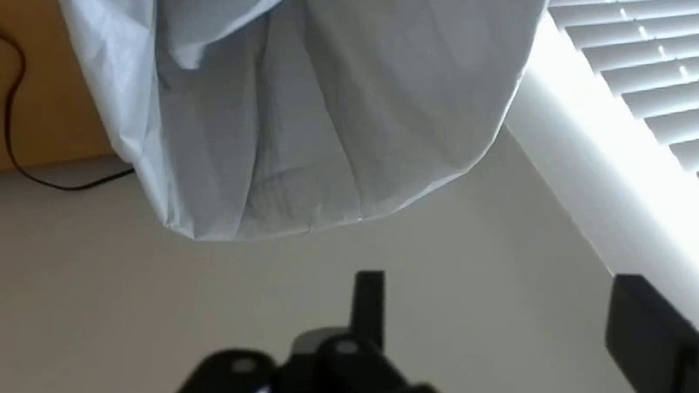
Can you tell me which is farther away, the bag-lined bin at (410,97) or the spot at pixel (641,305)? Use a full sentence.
Of the two, the bag-lined bin at (410,97) and the spot at pixel (641,305), the farther is the bag-lined bin at (410,97).
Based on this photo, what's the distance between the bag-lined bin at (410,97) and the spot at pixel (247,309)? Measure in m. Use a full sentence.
The estimated distance from the spot at pixel (247,309) to the bag-lined bin at (410,97) is 0.292m.
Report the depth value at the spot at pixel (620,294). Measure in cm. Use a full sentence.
Along the camera's viewing axis, the spot at pixel (620,294) is 15.4cm out.
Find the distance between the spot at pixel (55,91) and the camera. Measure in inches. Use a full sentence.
The range from the camera to the spot at pixel (55,91) is 23.8in.
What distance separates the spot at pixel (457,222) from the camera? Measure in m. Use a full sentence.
The spot at pixel (457,222) has a depth from the camera of 0.670m.
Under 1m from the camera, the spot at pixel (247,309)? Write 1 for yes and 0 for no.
1
